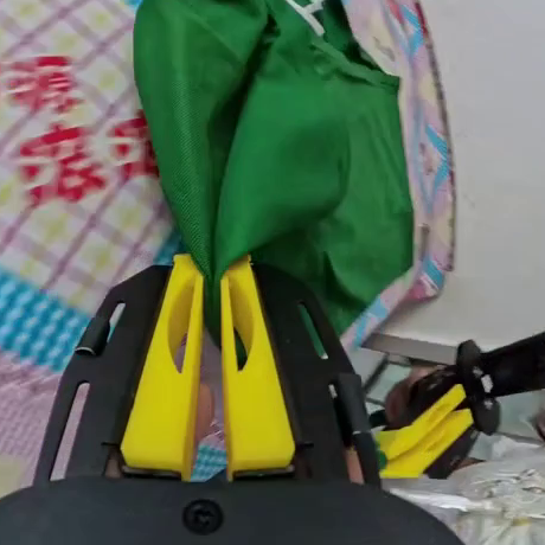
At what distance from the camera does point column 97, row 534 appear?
about 0.039 m
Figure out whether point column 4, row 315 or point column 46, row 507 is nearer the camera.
point column 46, row 507
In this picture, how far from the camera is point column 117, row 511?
about 0.044 m
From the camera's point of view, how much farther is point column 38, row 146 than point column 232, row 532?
about 0.041 m
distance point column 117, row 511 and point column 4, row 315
about 0.077 m
